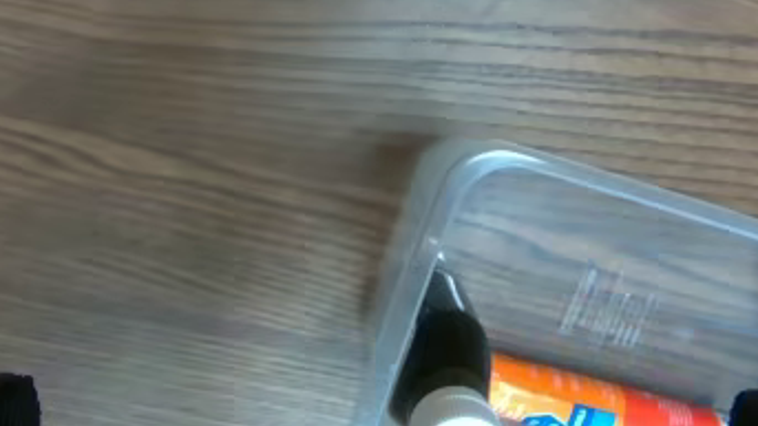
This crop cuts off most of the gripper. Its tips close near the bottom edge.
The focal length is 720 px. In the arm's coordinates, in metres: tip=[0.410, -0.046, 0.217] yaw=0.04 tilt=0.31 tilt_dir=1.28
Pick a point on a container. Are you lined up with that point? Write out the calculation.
Container: pixel (633, 285)
Spot straight below the gripper: (324, 157)
Offset right in the picture ~ 0.146 m
Offset up in the picture ~ -0.063 m
Picture right, in the arm's axes = (cos(yaw), sin(yaw)) = (cos(0.04), sin(0.04)) = (0.999, 0.040)
Picture up, in the arm's axes = (-sin(yaw), cos(yaw)) = (-0.040, 0.999)
Move = offset right * picture right + offset up * picture up = 0.146 * (0.999, 0.040) + (-0.063) * (-0.040, 0.999) = (0.148, -0.057) m
Target = tip + move = (0.410, -0.046) + (0.148, -0.057) = (0.558, -0.103) m
Distance to move = sqrt(0.148**2 + (-0.057)**2) = 0.159 m
Lined up (within 0.02 m)? 0.159 >= 0.02, so no
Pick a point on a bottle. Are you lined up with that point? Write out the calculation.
Bottle: pixel (443, 411)
Spot straight below the gripper: (324, 157)
Offset right in the picture ~ 0.033 m
Offset up in the picture ~ -0.063 m
Picture right, in the arm's axes = (cos(yaw), sin(yaw)) = (cos(0.04), sin(0.04)) = (0.999, 0.040)
Picture up, in the arm's axes = (-sin(yaw), cos(yaw)) = (-0.040, 0.999)
Move = offset right * picture right + offset up * picture up = 0.033 * (0.999, 0.040) + (-0.063) * (-0.040, 0.999) = (0.035, -0.062) m
Target = tip + move = (0.410, -0.046) + (0.035, -0.062) = (0.445, -0.108) m
Distance to move = sqrt(0.035**2 + (-0.062)**2) = 0.071 m
Lined up (within 0.02 m)? 0.071 >= 0.02, so no
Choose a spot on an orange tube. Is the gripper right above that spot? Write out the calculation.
Orange tube: pixel (575, 405)
Spot straight below the gripper: (324, 157)
Offset right in the picture ~ 0.110 m
Offset up in the picture ~ -0.107 m
Picture right, in the arm's axes = (cos(yaw), sin(yaw)) = (cos(0.04), sin(0.04)) = (0.999, 0.040)
Picture up, in the arm's axes = (-sin(yaw), cos(yaw)) = (-0.040, 0.999)
Move = offset right * picture right + offset up * picture up = 0.110 * (0.999, 0.040) + (-0.107) * (-0.040, 0.999) = (0.114, -0.102) m
Target = tip + move = (0.410, -0.046) + (0.114, -0.102) = (0.524, -0.148) m
Distance to move = sqrt(0.114**2 + (-0.102)**2) = 0.153 m
Lined up (within 0.02 m)? 0.153 >= 0.02, so no
